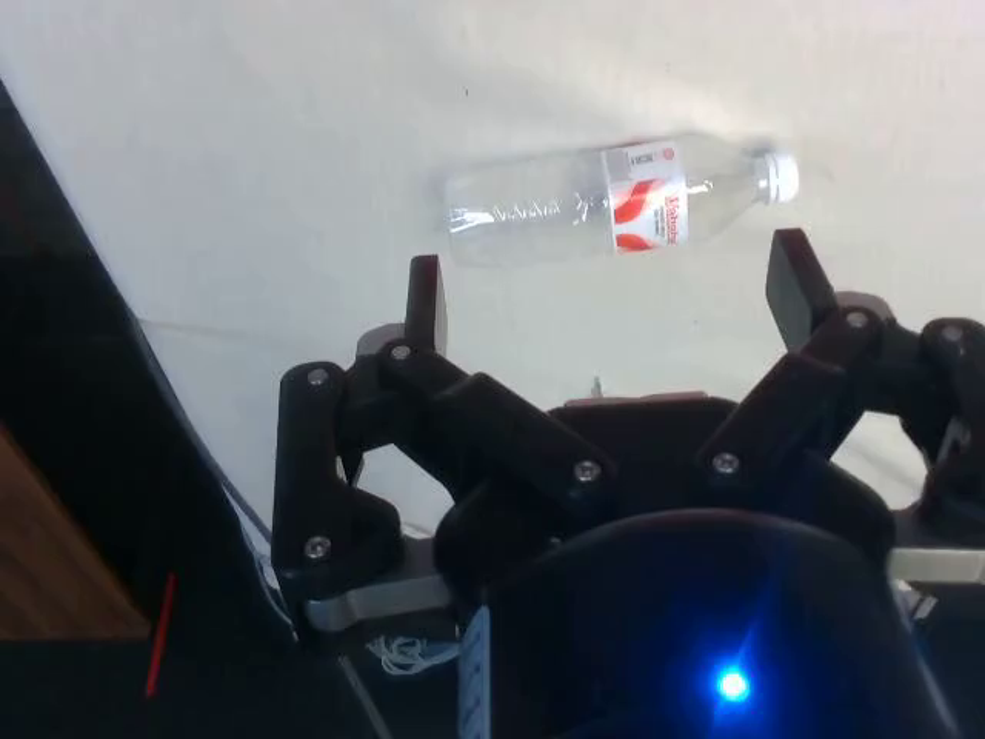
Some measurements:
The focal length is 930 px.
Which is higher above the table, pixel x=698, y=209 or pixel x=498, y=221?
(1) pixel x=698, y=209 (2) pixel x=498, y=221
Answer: 1
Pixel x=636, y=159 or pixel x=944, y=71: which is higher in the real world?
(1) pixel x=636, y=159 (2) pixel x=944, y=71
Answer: 1
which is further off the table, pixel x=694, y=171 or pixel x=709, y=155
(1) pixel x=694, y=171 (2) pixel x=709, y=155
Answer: 1
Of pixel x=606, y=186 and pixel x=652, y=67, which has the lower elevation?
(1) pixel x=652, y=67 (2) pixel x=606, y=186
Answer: 1
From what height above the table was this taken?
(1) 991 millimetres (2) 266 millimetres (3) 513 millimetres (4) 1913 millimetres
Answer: 3
